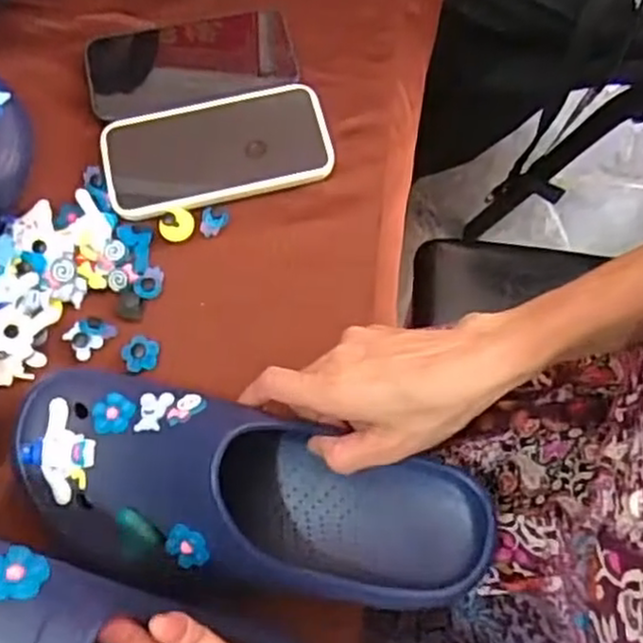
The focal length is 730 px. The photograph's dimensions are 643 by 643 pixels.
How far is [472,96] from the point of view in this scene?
2.844 ft

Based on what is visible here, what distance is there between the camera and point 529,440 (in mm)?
502

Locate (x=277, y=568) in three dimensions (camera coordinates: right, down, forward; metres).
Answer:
(-0.023, 0.132, 0.389)

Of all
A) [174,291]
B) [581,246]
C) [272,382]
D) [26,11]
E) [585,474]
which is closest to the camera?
[272,382]

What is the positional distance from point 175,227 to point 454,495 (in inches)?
10.69

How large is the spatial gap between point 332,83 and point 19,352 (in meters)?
0.314

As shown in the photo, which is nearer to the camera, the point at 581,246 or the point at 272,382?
the point at 272,382

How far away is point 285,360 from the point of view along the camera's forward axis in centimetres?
51.1

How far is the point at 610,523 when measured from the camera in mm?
374

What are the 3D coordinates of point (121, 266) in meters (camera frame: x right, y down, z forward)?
(-0.142, -0.039, 0.519)

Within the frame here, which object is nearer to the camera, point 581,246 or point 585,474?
point 585,474

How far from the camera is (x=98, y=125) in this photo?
0.567 metres

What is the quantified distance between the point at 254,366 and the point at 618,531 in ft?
0.831

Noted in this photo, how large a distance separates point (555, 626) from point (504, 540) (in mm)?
60

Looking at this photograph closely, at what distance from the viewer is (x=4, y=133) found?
1.694 ft

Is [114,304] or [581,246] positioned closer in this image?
[114,304]

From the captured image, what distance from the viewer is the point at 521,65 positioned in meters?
0.861

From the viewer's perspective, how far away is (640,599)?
12.51 inches

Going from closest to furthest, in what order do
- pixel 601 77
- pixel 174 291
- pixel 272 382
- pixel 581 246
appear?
pixel 272 382, pixel 174 291, pixel 601 77, pixel 581 246

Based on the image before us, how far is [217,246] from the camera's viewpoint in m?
0.537

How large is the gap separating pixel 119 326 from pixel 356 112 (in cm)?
24.8

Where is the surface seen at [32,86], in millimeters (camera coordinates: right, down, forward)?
(-236, -192, 597)

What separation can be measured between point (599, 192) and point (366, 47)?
816 mm
